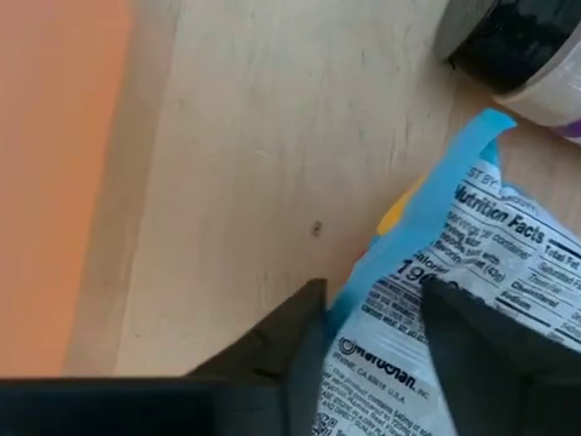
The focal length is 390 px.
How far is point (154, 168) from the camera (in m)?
0.123
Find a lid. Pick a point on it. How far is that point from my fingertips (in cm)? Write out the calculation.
Where the fingertips would meet: pixel (371, 291), depth ~ 11.0 cm
Lid: pixel (502, 36), depth ~ 9.8 cm
Ahead = object depth - fingertip depth = 9.8 - 11.0 = -1.2 cm
Right of the fingertips ~ 3.2 cm
Down from the fingertips ~ -6.6 cm
Straight-line distance = sqrt(ahead**2 + right**2 + down**2) = sqrt((-1.2)**2 + 3.2**2 + (-6.6)**2) = 7.4 cm
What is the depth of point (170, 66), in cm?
12.0
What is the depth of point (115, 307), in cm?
12.6
